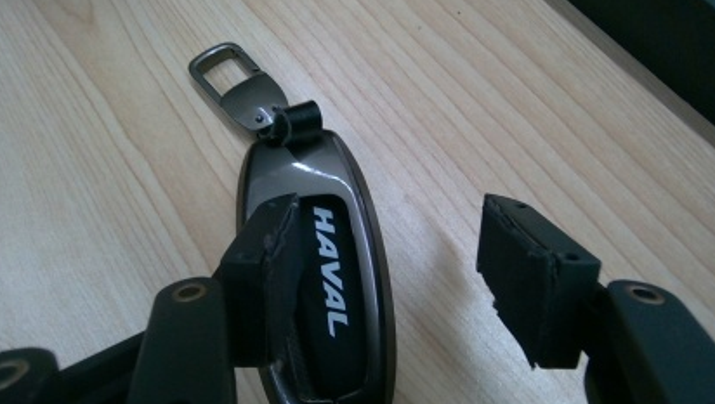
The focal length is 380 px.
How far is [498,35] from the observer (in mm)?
150

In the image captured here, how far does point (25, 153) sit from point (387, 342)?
0.457 feet

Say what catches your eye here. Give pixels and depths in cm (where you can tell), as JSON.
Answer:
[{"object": "dark key fob", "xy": [327, 280], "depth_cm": 10.7}, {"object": "metal clip ring", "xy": [221, 66]}]

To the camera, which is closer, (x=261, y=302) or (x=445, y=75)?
(x=261, y=302)

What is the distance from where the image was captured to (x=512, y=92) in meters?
0.142

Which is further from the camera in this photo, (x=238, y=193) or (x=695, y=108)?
(x=695, y=108)

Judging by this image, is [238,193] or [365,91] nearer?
[238,193]

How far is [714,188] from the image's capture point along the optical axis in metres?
0.131

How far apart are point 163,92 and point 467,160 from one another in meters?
0.114

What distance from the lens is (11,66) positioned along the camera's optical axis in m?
0.141

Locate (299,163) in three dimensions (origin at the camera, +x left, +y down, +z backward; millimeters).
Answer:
(17, -11, -111)

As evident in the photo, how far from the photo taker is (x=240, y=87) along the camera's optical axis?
131mm

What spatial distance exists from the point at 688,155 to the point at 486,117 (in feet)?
0.241

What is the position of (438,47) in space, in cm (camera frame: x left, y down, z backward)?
(-3.2, -6.1, -14.7)

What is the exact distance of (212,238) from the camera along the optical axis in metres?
0.123

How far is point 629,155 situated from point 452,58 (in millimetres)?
73

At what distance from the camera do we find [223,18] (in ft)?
0.493

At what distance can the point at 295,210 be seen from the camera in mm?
88
